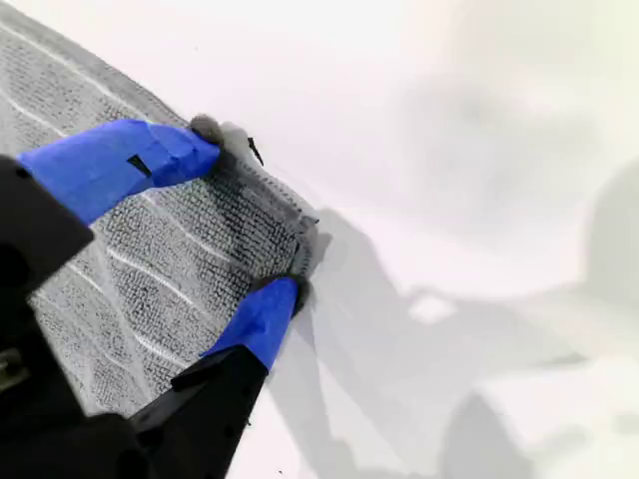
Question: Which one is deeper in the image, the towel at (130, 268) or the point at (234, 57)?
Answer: I think the towel at (130, 268).

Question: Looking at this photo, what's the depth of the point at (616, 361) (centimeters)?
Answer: It's about 9 centimeters away.

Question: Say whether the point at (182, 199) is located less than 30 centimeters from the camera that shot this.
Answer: yes

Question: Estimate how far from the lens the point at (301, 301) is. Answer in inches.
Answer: Roughly 5 inches.

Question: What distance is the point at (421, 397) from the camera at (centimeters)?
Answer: 12 centimeters, roughly.

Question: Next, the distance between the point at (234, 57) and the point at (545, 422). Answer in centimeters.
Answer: It comes to 12 centimeters.

